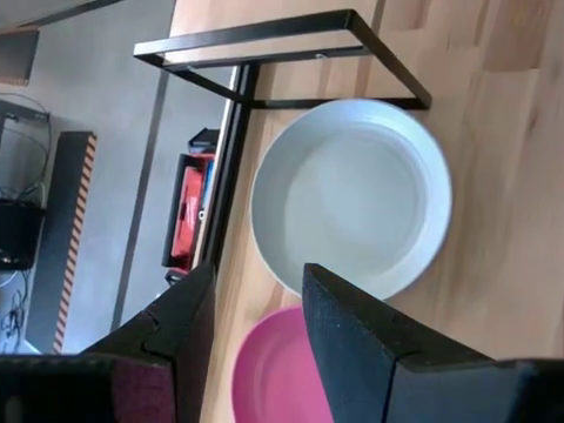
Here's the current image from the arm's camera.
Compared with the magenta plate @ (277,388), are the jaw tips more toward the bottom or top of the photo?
The jaw tips are closer to the top edge than the magenta plate @ (277,388).
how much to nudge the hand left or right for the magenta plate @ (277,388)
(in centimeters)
Taken left-right from the claw, the magenta plate is located 4.0 cm to the right.
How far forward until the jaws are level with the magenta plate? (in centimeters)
The gripper's remaining advance to be level with the magenta plate is 21.7 cm.
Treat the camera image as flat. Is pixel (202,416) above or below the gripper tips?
In the camera image, pixel (202,416) is below the gripper tips.
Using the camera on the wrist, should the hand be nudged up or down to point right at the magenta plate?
Per the wrist feed, pointing the jaws at the magenta plate needs a move down.
